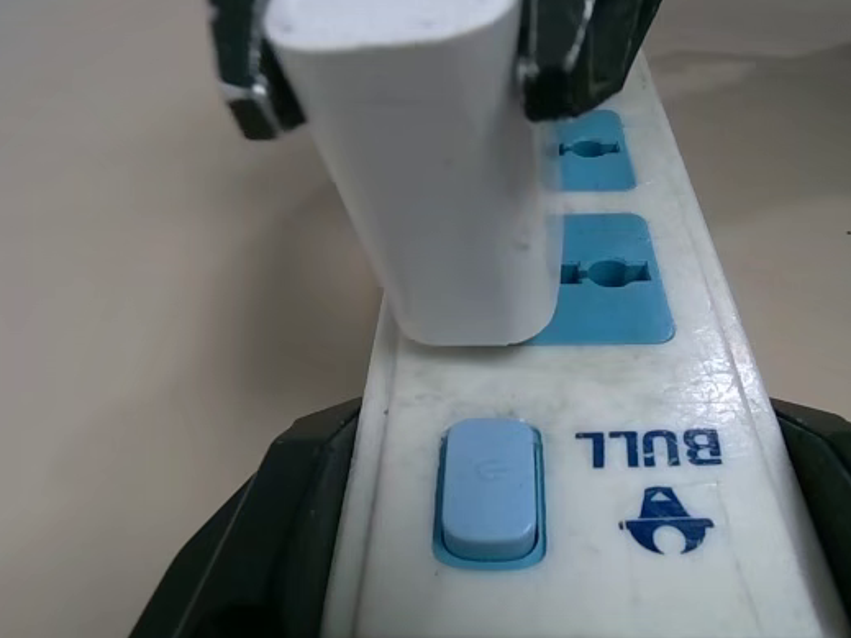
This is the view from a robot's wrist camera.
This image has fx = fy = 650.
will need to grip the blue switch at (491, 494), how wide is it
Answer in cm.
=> 1.3 cm
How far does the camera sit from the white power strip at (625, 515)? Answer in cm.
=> 7.6 cm
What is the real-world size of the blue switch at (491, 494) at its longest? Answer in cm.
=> 1.9 cm
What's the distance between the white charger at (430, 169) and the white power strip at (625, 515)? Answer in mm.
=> 44 mm
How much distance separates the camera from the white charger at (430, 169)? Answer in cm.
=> 6.2 cm
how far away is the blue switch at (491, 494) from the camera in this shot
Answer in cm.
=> 7.5 cm
